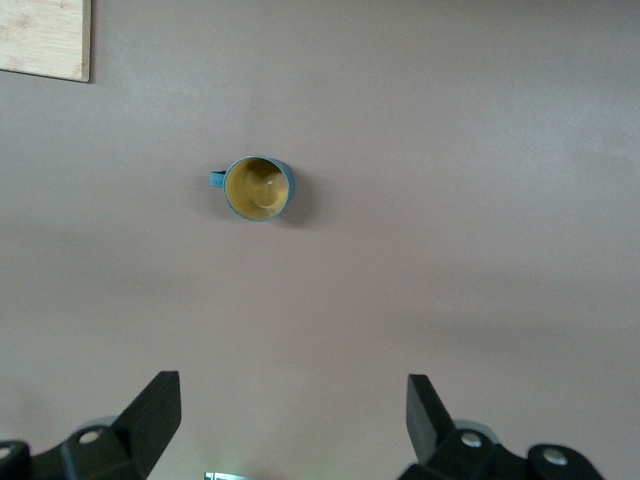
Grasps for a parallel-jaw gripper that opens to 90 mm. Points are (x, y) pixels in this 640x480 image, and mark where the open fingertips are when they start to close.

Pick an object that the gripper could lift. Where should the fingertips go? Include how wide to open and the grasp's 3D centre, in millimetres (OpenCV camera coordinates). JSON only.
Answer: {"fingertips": [[279, 180], [298, 172]], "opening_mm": 28, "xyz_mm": [-47, -92, 544]}

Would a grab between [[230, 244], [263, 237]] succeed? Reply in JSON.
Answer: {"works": false, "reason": "misses"}

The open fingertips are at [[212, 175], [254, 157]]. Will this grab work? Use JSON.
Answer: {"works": true}

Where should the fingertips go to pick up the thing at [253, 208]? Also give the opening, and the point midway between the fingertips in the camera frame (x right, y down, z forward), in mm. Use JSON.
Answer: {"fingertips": [[231, 160], [258, 225]], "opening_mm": 90, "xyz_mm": [-102, -63, 507]}

